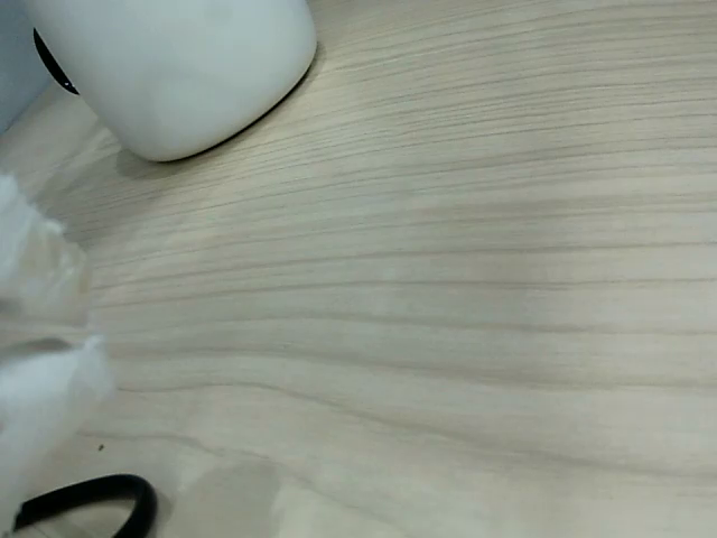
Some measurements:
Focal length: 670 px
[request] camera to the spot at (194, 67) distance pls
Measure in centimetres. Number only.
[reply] 18.3
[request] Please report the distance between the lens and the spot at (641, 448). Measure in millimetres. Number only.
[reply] 87
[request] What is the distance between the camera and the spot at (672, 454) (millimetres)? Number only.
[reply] 84
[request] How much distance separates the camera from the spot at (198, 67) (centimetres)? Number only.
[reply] 18.4
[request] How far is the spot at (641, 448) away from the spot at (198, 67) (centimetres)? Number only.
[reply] 16.1
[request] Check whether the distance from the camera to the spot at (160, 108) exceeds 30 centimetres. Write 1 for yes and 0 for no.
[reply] 0
